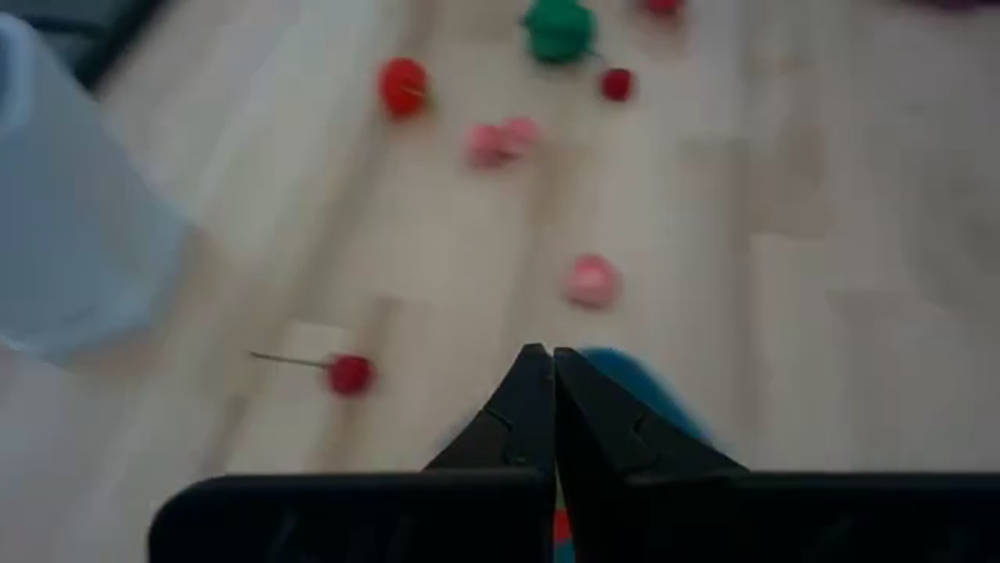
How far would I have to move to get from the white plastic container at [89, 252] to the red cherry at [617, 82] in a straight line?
Around 13.6 inches

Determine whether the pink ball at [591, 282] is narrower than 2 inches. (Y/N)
Y

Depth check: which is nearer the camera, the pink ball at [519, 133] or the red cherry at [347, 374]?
The red cherry

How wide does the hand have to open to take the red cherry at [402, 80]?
Around 1.3 inches

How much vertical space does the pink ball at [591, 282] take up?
Around 0.7 inches

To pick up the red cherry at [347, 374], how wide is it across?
Around 1.1 inches

